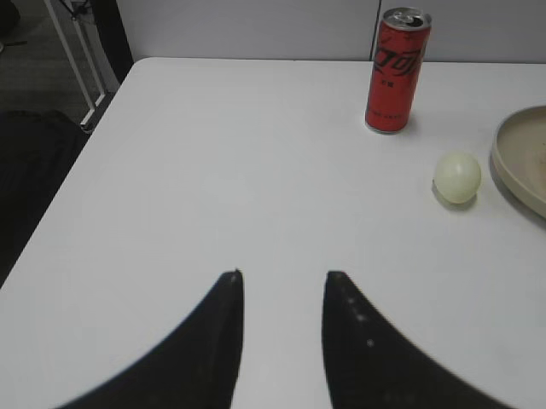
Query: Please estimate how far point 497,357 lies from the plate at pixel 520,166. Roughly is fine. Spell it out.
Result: twenty-two centimetres
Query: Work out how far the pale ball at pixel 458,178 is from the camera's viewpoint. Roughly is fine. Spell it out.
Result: forty centimetres
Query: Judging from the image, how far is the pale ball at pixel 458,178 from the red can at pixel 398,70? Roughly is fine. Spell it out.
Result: fourteen centimetres
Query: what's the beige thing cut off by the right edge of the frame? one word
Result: Bowl
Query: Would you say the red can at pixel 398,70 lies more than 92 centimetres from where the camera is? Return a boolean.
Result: false
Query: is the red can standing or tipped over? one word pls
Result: Standing
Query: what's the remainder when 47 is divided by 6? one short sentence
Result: The remainder is 5.
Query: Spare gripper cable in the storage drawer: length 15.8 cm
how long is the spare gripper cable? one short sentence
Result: The spare gripper cable is 15.8 cm long.
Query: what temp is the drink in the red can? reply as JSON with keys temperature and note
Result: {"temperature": null, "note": "can't tell from a photo"}
